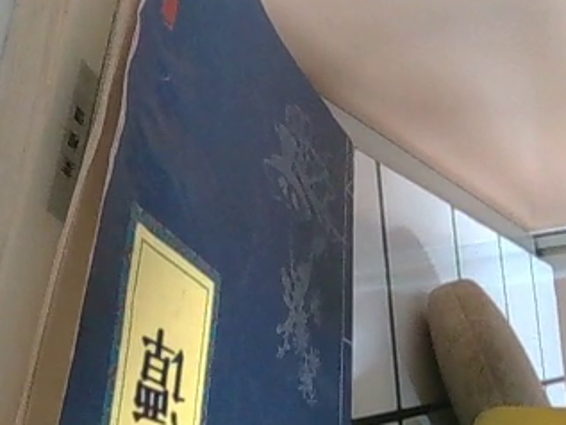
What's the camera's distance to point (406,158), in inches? 12.8 inches
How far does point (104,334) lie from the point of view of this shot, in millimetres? 104 millimetres
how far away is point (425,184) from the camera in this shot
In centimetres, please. 34.2 centimetres
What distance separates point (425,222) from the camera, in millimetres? 327 millimetres
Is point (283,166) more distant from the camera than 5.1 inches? yes
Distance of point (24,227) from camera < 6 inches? yes
